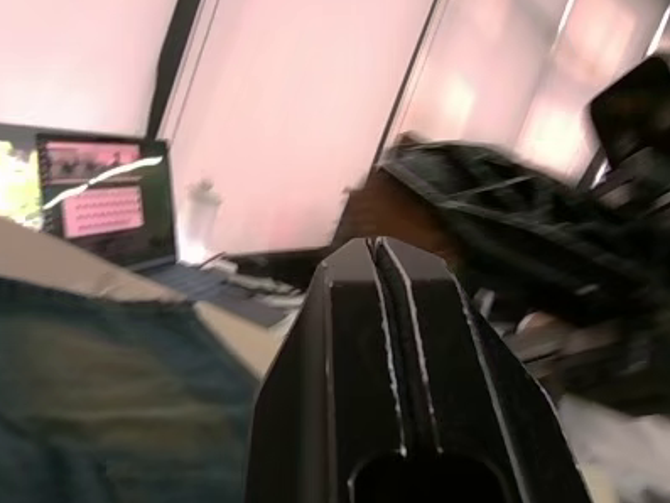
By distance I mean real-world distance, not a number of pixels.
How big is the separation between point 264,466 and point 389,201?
0.087 metres

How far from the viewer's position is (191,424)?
0.418 metres

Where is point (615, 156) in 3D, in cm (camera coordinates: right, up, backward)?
(8.7, 2.9, -20.5)

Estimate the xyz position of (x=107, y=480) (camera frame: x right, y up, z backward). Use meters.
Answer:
(-0.111, -0.112, -0.327)

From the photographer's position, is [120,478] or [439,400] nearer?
[439,400]

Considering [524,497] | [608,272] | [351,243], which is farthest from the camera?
[608,272]

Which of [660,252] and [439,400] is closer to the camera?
[439,400]

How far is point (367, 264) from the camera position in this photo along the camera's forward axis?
3.25 inches

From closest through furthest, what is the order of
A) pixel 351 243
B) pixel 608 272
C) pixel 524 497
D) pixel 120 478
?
pixel 524 497, pixel 351 243, pixel 608 272, pixel 120 478

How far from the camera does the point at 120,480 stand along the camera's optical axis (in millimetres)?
332

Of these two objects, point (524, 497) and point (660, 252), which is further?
point (660, 252)

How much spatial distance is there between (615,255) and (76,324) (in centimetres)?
43.0

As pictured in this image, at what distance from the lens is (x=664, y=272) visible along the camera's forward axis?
0.539 ft

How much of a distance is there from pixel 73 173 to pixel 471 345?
0.982m

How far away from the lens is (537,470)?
6.2cm

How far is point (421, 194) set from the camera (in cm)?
14.1

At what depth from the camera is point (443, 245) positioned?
0.145 meters

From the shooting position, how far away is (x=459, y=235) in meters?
0.143

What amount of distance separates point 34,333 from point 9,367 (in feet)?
0.216

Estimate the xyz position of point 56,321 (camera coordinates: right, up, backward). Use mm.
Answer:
(-206, -52, -490)

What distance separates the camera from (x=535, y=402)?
68 mm
